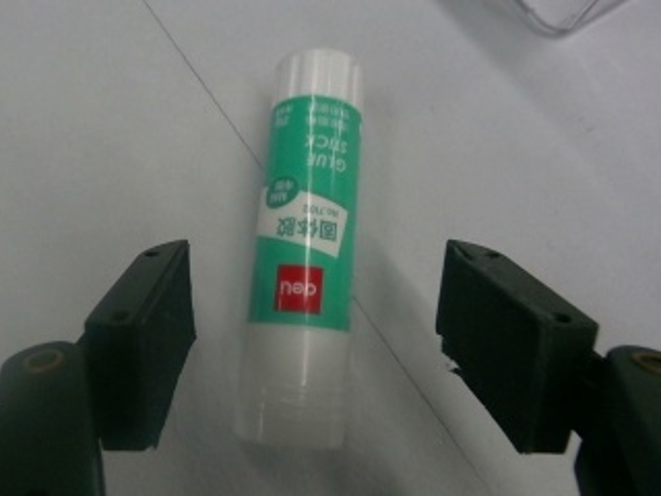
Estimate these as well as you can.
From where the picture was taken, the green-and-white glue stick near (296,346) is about 0.097 m away.
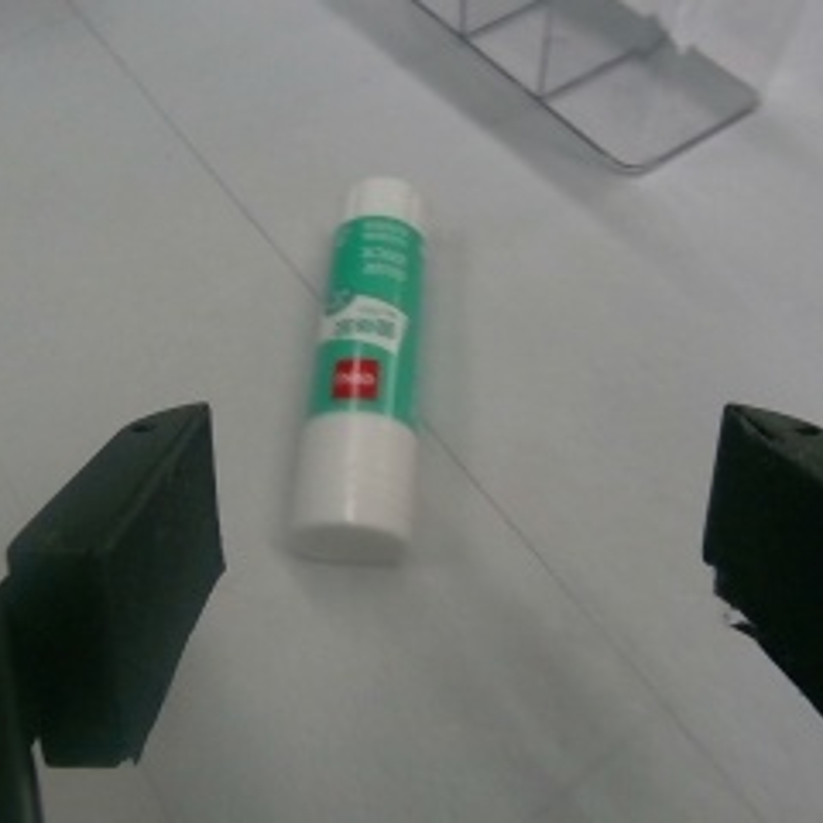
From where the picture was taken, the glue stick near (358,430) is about 0.155 m away.
